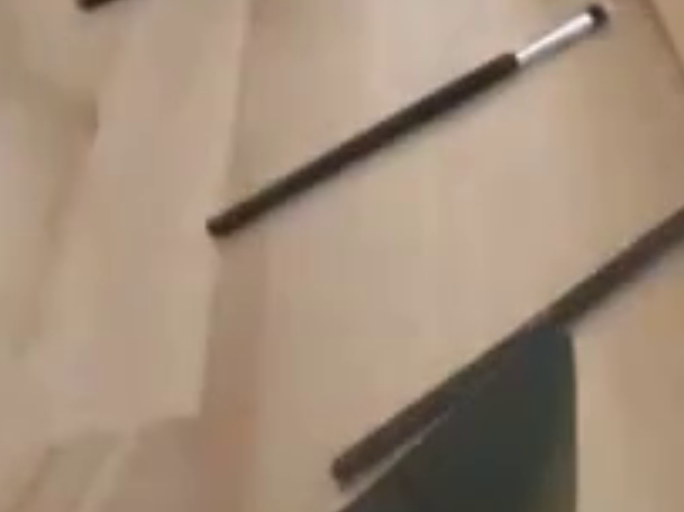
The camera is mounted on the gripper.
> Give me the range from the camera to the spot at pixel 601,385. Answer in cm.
about 23.4 cm
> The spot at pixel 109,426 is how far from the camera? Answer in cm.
about 26.9 cm
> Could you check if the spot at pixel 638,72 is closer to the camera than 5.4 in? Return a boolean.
false
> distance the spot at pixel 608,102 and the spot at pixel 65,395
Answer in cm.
about 16.2 cm
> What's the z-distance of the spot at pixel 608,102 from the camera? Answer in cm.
about 30.8 cm
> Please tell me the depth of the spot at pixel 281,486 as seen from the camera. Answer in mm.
about 241 mm
